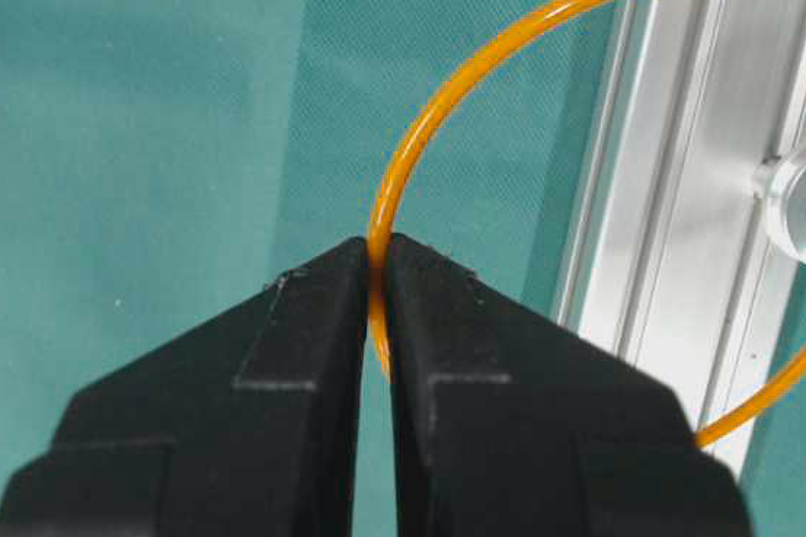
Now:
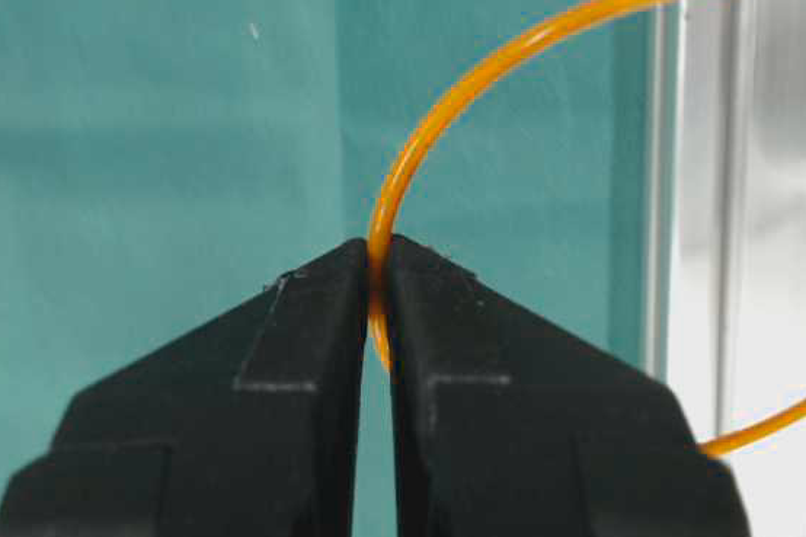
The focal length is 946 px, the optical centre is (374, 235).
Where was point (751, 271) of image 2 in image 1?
[672, 257]
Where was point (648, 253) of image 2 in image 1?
[576, 226]
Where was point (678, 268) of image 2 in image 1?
[605, 243]
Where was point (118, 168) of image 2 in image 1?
[63, 47]
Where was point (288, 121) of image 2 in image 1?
[248, 32]
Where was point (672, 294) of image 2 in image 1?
[595, 267]
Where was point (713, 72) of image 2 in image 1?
[673, 58]
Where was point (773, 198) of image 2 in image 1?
[705, 190]
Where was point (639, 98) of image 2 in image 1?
[595, 73]
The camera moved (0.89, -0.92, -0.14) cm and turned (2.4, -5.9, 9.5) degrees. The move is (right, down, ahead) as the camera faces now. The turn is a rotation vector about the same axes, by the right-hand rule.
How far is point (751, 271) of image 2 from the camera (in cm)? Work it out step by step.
In image 1: (672, 257)
Lens distortion: small
Without the rotation = (672, 257) rotated by (-2.4, 5.9, -9.5) degrees = (786, 238)
Disparity in x = 786 - 751 = 35 px
Pixels from centre = 786 - 374 = 412 px
Depth = (focal length × move right - pixels from centre × move ahead) / disparity = (946 × 0.89 - 412 × (-0.14)) / 35 = (841.94 - (-57.68)) / 35 = 899.62 / 35 = 25.7 cm
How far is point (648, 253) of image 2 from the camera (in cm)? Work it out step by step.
In image 1: (576, 226)
Lens distortion: small
Without the rotation = (576, 226) rotated by (-2.4, 5.9, -9.5) degrees = (679, 223)
Disparity in x = 679 - 648 = 31 px
Pixels from centre = 679 - 374 = 305 px
Depth = (focal length × move right - pixels from centre × move ahead) / disparity = (946 × 0.89 - 305 × (-0.14)) / 31 = (841.94 - (-42.7)) / 31 = 884.64 / 31 = 28.5 cm
